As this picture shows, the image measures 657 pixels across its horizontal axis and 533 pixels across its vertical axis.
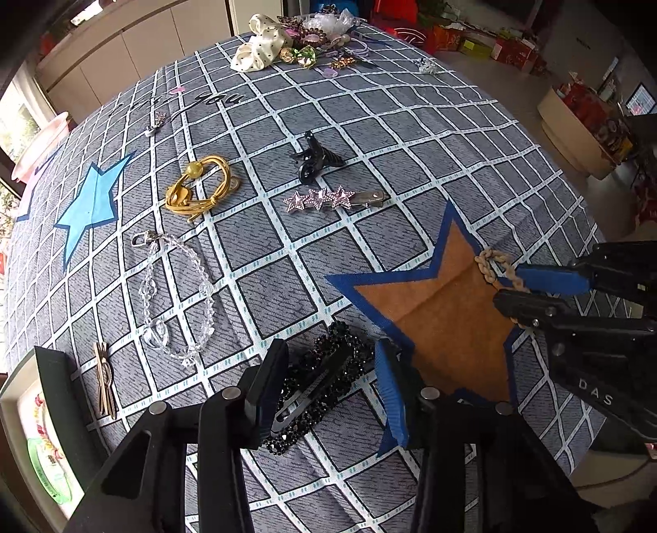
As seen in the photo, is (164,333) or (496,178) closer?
(164,333)

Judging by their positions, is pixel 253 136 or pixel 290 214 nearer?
pixel 290 214

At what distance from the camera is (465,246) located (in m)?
0.153

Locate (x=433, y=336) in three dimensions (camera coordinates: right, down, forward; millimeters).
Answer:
(59, 32, 135)

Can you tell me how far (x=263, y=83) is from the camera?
0.203 metres

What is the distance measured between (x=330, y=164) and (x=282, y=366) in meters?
0.131

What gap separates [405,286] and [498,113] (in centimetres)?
28.6

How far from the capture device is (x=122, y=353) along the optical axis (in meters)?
0.120

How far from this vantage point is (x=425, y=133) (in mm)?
187

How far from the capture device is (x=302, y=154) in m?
0.152

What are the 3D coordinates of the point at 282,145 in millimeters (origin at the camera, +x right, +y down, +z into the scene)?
(-37, -103, 172)

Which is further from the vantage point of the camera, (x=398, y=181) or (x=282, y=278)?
(x=398, y=181)

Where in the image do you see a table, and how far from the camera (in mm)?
(410, 135), 184 mm

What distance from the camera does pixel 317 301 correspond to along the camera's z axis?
13.9 centimetres

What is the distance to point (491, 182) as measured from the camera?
6.84 inches

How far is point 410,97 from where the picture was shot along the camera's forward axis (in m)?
0.204

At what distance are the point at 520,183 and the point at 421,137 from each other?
0.355 ft

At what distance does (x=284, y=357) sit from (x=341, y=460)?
6.8 cm
